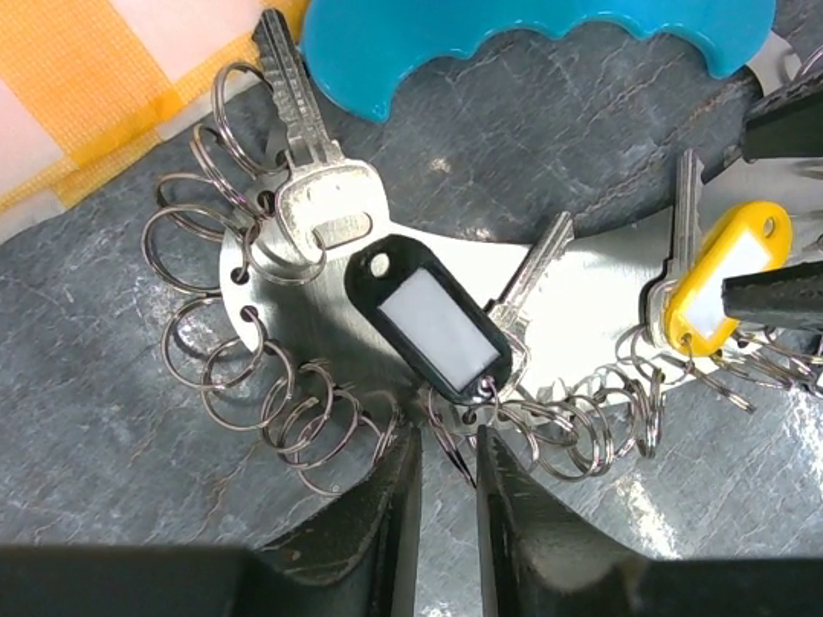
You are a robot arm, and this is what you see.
1. Reading the picture like a line of English text, which of the turquoise handle or the yellow tag located at x=748, y=243 would you reach last?
(A) the yellow tag (B) the turquoise handle
(A) the yellow tag
2. For a vector drawn from the yellow tag located at x=748, y=243 to the turquoise handle in image coordinates, does its horizontal component point right or left?
(A) left (B) right
(A) left
3. Sweeping a ruler's edge bottom-to-top across the picture, which object does it meet first, the yellow tag located at x=748, y=243 or the turquoise handle?
(A) the turquoise handle (B) the yellow tag
(B) the yellow tag
